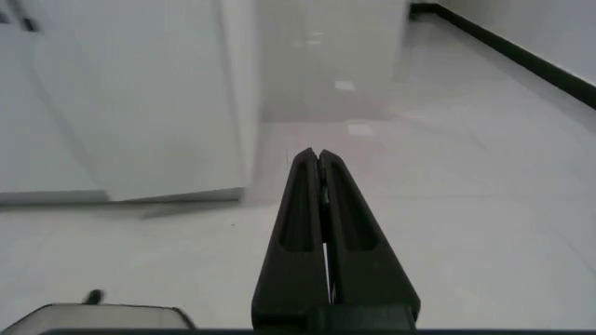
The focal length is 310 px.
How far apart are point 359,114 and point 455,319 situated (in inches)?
35.32

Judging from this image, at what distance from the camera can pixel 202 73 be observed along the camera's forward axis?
2.168 feet

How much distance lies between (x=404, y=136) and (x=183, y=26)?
91.1cm

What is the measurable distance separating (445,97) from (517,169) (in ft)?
1.655

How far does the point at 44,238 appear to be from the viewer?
0.879 metres

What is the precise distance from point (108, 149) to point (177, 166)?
0.176 meters

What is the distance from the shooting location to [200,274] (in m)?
0.790

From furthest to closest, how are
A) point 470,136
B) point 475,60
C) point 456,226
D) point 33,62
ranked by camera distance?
point 475,60 > point 470,136 > point 456,226 > point 33,62

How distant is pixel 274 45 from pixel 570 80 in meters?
1.411

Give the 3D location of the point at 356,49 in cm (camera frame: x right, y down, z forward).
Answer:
(23.6, -49.7, 123.8)

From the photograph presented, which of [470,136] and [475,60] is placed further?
[475,60]

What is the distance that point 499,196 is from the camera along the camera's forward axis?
97.8 centimetres

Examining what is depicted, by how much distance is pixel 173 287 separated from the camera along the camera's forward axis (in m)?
0.766

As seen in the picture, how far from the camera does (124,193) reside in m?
0.886

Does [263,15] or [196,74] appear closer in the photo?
[196,74]

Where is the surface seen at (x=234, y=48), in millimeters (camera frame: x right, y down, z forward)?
(-151, -283, 697)

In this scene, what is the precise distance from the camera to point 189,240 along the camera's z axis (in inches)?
34.11

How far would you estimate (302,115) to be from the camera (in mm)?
1424

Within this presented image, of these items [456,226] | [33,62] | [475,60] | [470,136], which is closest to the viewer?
[33,62]

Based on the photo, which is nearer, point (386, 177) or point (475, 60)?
point (386, 177)

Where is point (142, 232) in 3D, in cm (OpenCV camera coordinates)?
(-46.4, 18.5, 89.1)

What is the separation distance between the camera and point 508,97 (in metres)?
1.414

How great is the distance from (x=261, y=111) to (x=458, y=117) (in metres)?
0.862
